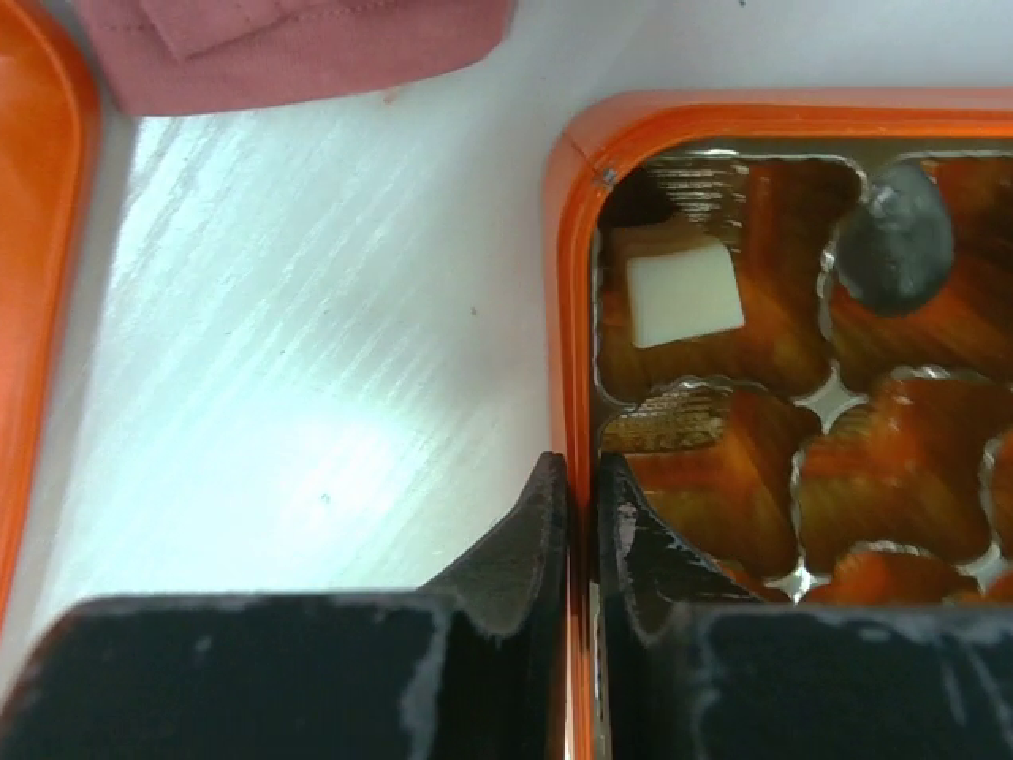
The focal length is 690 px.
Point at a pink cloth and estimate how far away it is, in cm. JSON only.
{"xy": [200, 56], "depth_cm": 11.6}
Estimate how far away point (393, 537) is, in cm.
17.2
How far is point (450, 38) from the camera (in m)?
0.125
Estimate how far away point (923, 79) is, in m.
0.166
